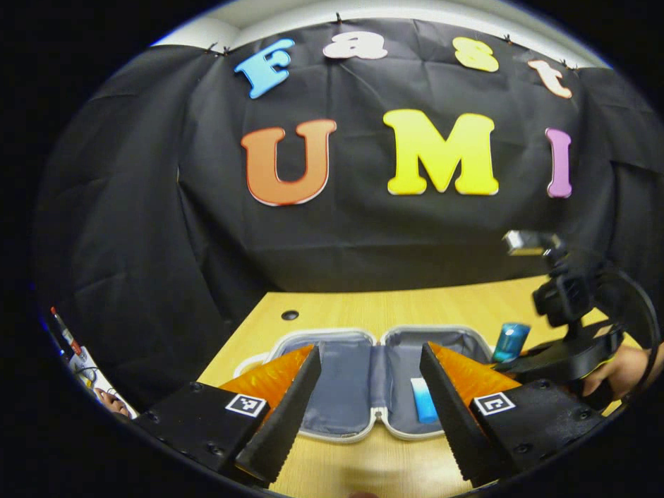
Relative to the camera, the surface at [273, 108] sits at a depth of 53.5 centimetres.
Between the surface at [387, 239] and the suitcase near [348, 380], the distance is 41.3 centimetres.
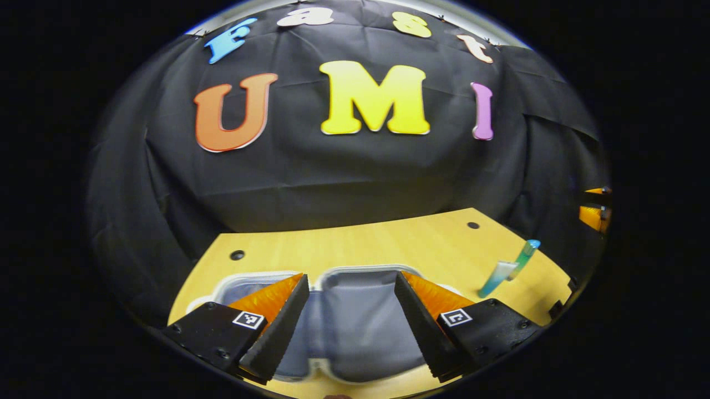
Relative to the camera, the suitcase near [355, 324] sits at a depth of 23.8 centimetres.
Between the wooden table near [389, 244] and the suitcase near [355, 324], the distance is 29.2 centimetres.
